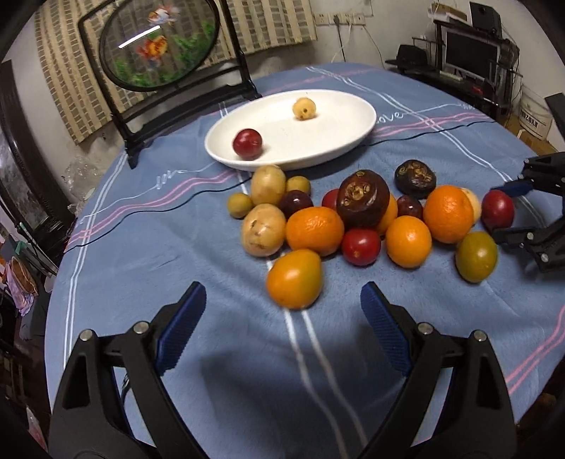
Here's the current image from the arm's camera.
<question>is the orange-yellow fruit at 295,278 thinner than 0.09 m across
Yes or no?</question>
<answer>Yes.</answer>
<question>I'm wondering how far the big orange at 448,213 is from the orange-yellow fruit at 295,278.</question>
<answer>Approx. 0.120 m.</answer>
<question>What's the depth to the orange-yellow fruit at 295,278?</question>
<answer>Approx. 0.132 m.</answer>
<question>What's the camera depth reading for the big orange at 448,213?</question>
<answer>Approx. 0.122 m.</answer>
